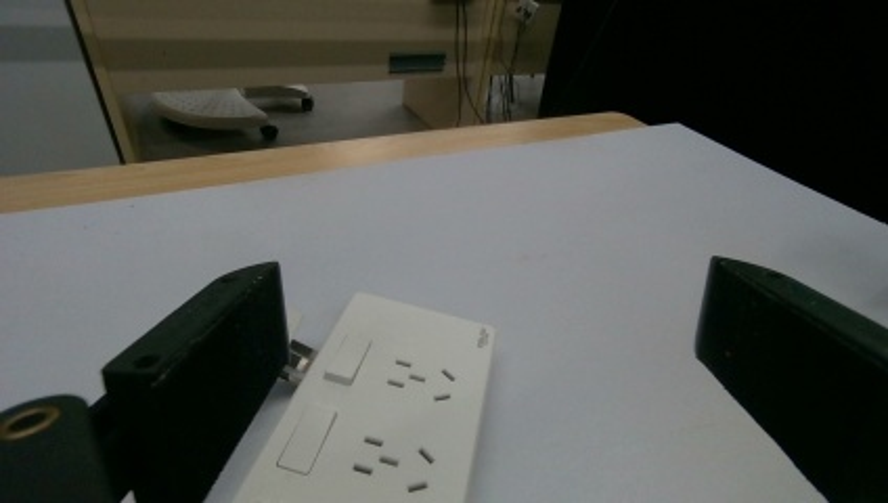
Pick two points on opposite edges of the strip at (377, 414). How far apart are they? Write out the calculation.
Physical size ≈ 8.5 cm
Edge pixels: (293, 396), (477, 437)
Apparent size = √((477 − 293)² + (437 − 396)²) = 189 px
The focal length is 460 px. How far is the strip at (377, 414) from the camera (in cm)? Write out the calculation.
Distance from the camera = focal length × physical size / apparent size = 460 × 8.5 / 189 = 20.7 cm
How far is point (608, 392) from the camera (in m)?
0.260
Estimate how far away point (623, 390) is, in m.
0.262
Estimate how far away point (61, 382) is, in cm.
21.9
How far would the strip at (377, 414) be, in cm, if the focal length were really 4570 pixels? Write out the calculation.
Distance from the camera = focal length × physical size / apparent size = 4570 × 8.5 / 189 = 205.5 cm
